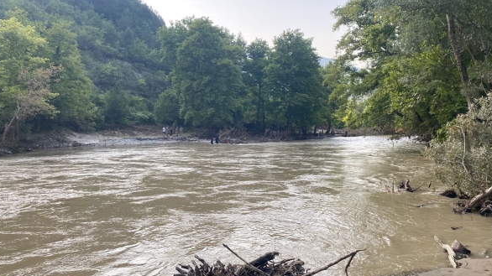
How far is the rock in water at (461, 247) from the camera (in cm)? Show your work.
Edge pixels: (453, 241), (469, 254)
Actual size ≈ 37.2 cm
Apparent size = √((469 - 453)² + (254 - 241)²) = 21 px
Focal length ≈ 350 px
Distance = focal length × actual size / apparent size = 350 × 37.2 / 21 = 620.0 cm
